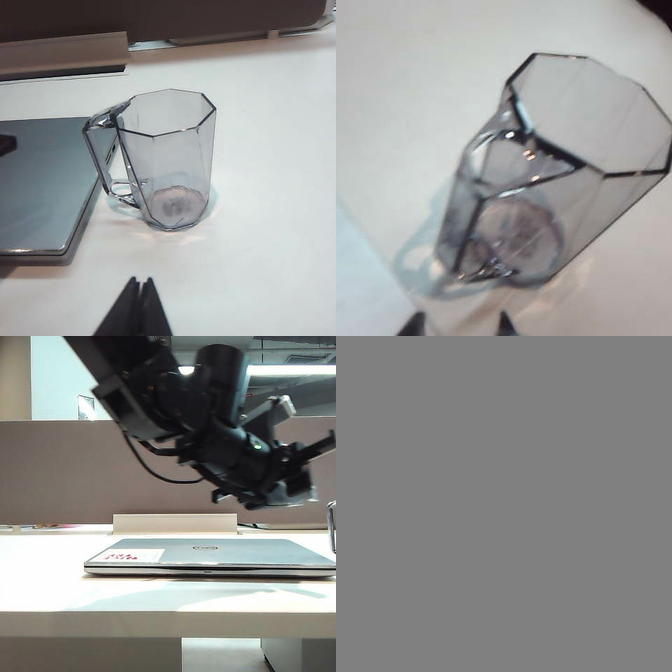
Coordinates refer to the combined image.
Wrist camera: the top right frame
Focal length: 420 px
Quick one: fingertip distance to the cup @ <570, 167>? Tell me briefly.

Estimated at 8.0 cm.

